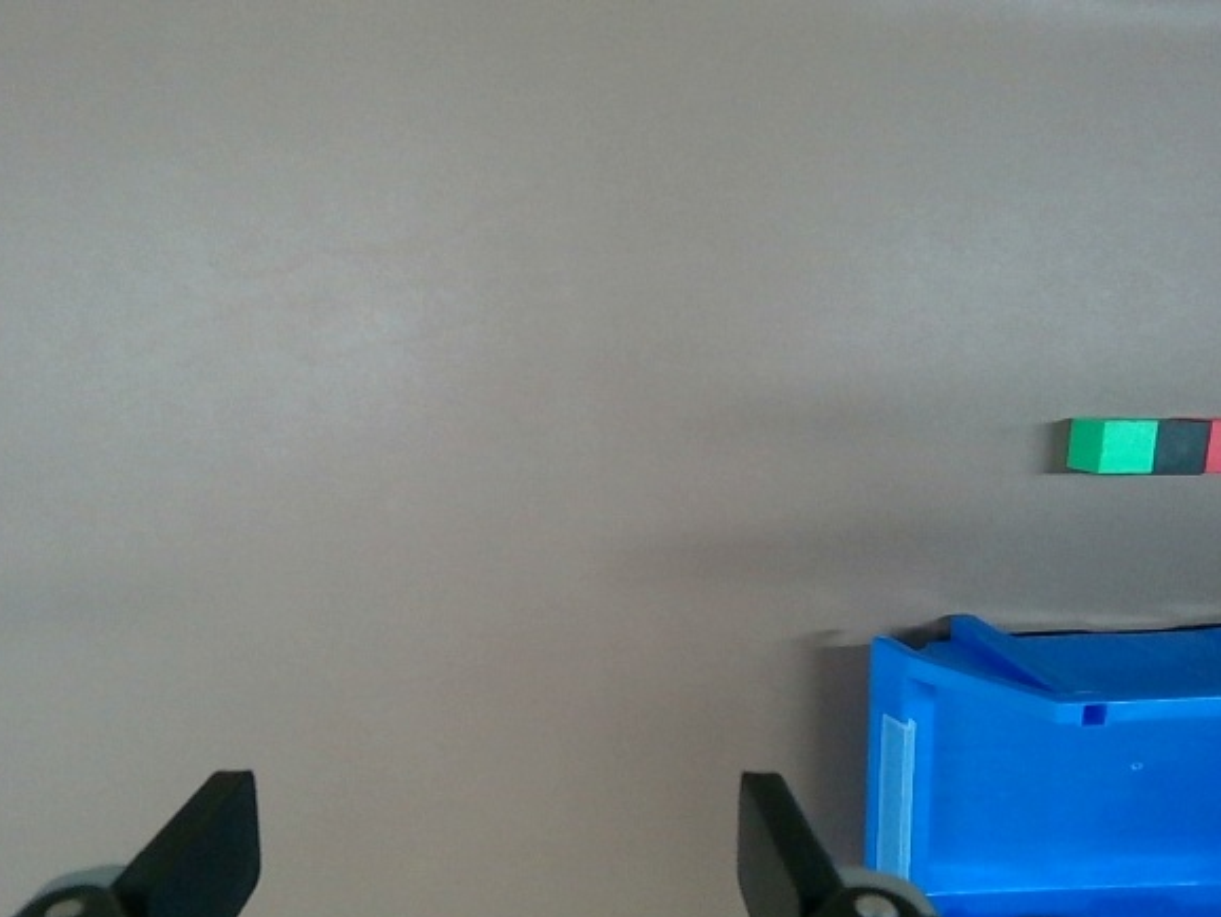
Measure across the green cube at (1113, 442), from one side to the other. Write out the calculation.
True size ~ 3.6 cm
Opposite edges: (1113, 419), (1113, 474)
Size in the image = 474 - 419 = 55 px
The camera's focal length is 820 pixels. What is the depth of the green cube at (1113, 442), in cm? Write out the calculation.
Depth = focal length * true size / size in the image = 820 * 3.6 / 55 = 53.7 cm
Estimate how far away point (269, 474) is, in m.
0.576
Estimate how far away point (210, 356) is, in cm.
56.3
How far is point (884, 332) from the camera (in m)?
0.551
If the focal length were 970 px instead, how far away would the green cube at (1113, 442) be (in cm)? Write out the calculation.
Depth = focal length * true size / size in the image = 970 * 3.6 / 55 = 63.5 cm
